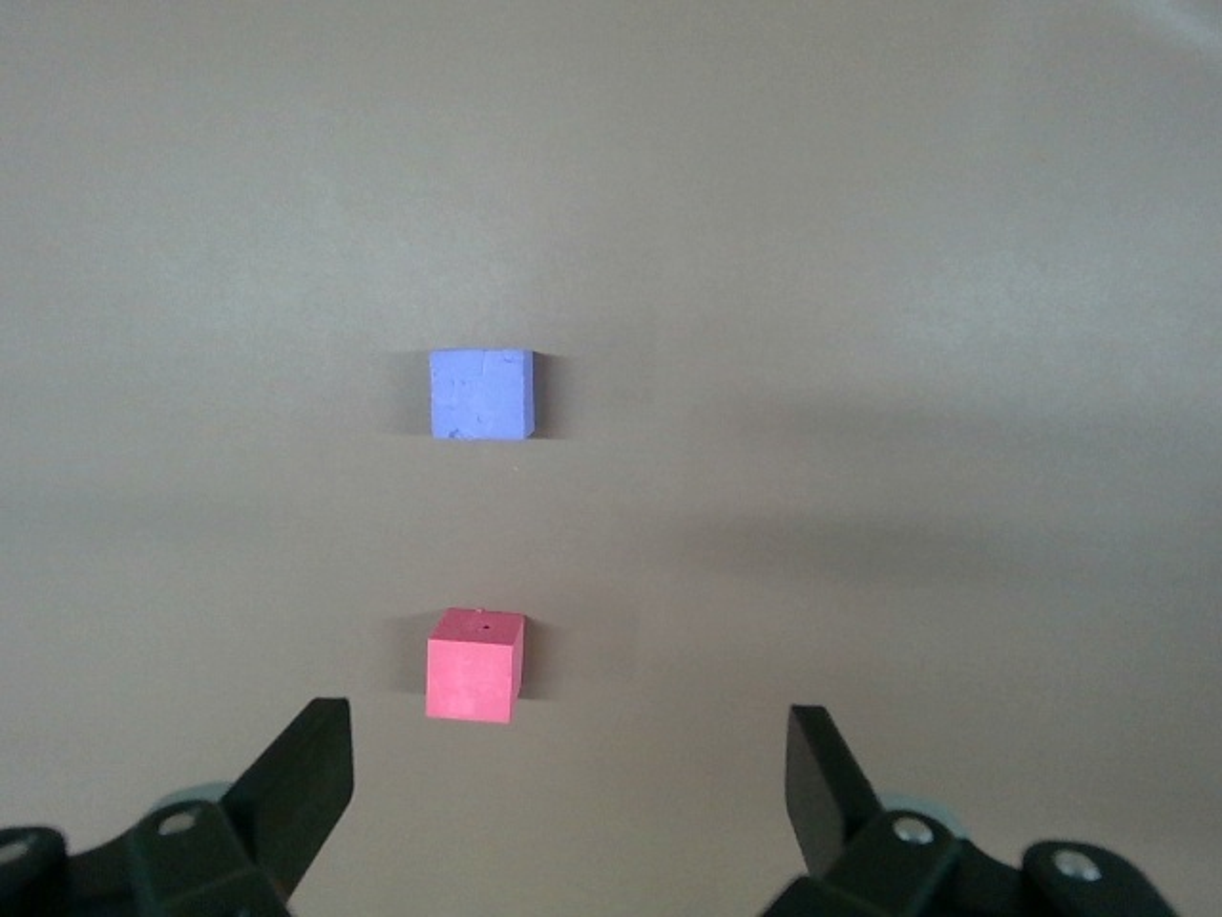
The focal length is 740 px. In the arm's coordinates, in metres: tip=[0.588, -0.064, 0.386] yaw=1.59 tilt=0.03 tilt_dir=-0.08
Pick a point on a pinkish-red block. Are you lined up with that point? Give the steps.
Pinkish-red block: at (472, 644)
Where the gripper would land: (605, 486)
Offset right in the image ≈ -0.094 m
Offset up in the image ≈ -0.101 m
Image right, in the arm's axes = (cos(yaw), sin(yaw)) = (cos(1.59), sin(1.59)) = (-0.019, 1.000)
Image up, in the arm's axes = (-sin(yaw), cos(yaw)) = (-1.000, -0.019)
Move = offset right · image right + offset up · image up = -0.094 · (-0.019, 1.000) + (-0.101) · (-1.000, -0.019) = (0.103, -0.092) m
Target = tip + move = (0.588, -0.064) + (0.103, -0.092) = (0.691, -0.156) m
Length of the move = √(0.103² + (-0.092)²) = 0.138 m
Lined up (within 0.02 m)? 0.138 ≥ 0.02, so no
